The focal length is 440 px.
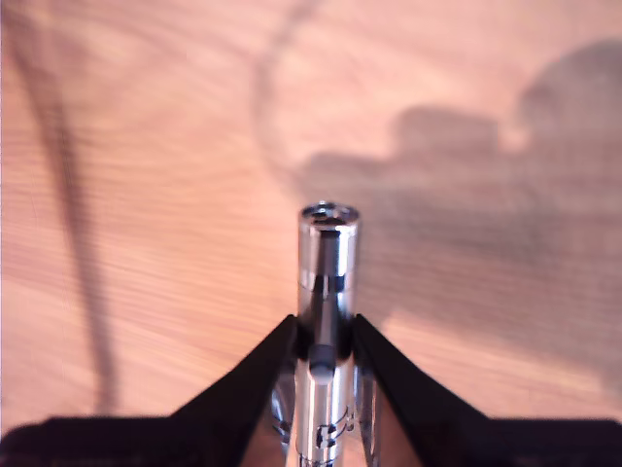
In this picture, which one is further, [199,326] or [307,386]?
[199,326]

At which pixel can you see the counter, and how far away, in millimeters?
(145, 195), 175 millimeters

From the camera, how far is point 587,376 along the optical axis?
13.4cm

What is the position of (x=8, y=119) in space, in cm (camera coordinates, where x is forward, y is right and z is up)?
(18.9, -13.1, 4.9)

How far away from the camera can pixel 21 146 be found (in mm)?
192

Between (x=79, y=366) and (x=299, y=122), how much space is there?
0.616ft

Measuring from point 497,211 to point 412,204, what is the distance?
0.94 inches

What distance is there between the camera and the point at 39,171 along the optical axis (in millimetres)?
194

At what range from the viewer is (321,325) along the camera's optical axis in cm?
11.6

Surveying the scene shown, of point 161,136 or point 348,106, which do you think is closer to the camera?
point 348,106

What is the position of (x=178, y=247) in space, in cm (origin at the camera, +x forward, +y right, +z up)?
(17.9, -5.6, -0.6)

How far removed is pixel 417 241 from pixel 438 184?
2.0cm

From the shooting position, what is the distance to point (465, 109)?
11.9 cm

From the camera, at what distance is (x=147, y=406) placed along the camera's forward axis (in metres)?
0.224

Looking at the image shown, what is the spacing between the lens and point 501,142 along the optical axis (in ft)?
0.389

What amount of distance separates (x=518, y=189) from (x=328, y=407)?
0.080m

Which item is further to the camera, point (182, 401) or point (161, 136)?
point (182, 401)

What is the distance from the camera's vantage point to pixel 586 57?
104 mm
